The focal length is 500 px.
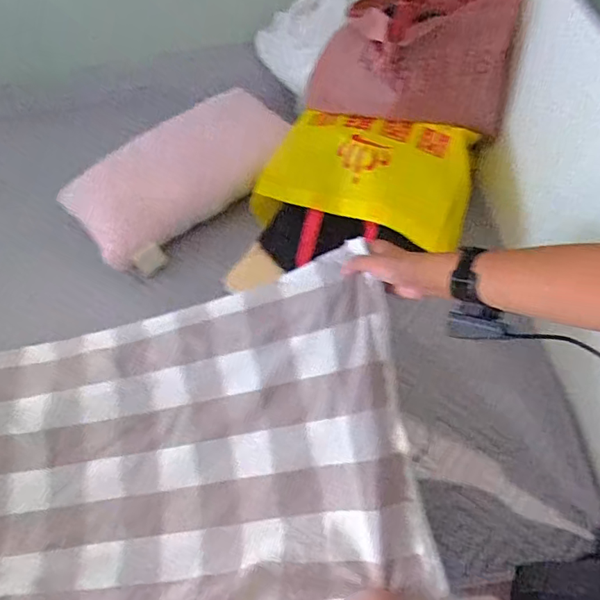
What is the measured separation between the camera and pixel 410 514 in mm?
623

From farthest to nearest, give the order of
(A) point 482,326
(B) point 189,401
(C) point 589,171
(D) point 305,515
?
(C) point 589,171 → (B) point 189,401 → (D) point 305,515 → (A) point 482,326

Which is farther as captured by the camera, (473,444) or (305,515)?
(473,444)

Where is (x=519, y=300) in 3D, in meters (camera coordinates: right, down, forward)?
(0.219, 0.000, 0.498)

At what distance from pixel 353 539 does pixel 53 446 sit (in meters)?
0.474

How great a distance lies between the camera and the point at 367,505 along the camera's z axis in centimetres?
63.4

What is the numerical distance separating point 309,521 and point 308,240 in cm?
47.2

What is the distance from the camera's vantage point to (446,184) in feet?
2.966

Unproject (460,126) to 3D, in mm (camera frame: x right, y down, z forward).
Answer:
(290, -314, 906)

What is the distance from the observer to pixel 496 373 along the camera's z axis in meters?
0.823

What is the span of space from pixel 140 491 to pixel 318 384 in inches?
12.21

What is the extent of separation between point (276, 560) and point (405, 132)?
70.8 centimetres

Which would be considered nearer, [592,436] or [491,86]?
[592,436]

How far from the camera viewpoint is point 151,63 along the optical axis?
1322 millimetres

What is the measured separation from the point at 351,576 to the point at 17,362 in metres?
0.618

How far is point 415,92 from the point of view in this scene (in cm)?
85.9

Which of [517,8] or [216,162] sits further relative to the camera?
[216,162]

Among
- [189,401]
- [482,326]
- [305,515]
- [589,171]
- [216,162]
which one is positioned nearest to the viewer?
[482,326]

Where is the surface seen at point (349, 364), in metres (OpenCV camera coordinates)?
(0.065, 0.084, 0.654)

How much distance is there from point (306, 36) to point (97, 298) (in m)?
0.675

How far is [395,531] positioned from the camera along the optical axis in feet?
2.028

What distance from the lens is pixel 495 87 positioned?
2.783 ft

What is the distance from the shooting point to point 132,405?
0.757 meters
